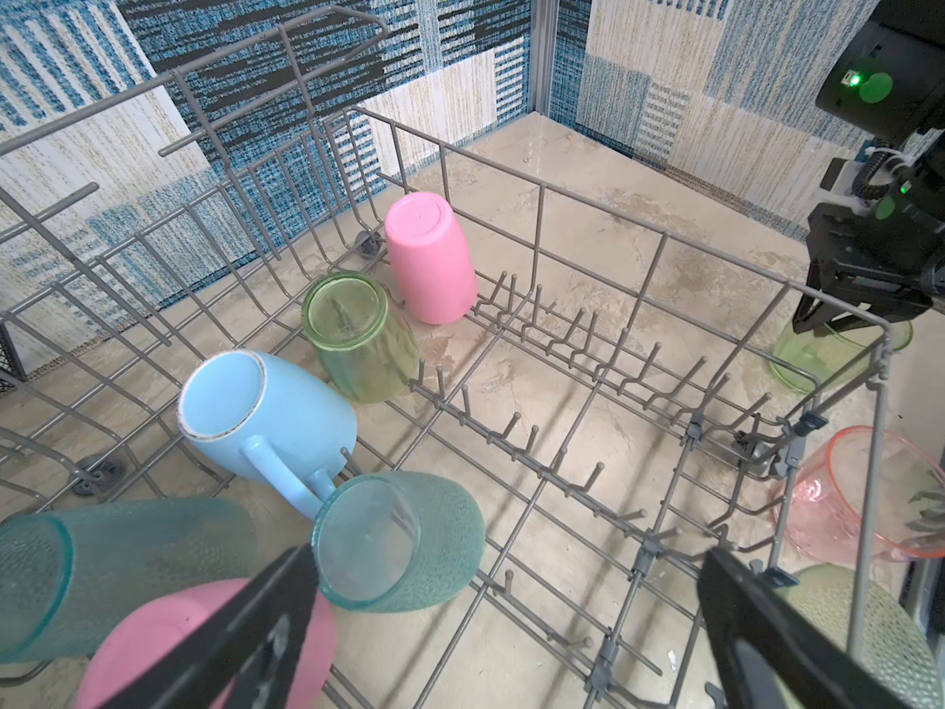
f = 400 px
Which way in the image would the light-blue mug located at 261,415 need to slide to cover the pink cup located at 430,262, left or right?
right
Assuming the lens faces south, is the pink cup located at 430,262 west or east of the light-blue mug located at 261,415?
west
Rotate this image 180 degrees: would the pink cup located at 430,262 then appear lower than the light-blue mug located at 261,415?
yes
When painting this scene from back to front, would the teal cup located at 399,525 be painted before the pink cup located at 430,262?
no
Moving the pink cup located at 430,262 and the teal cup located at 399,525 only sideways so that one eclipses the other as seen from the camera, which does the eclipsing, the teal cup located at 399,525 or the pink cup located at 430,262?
the teal cup
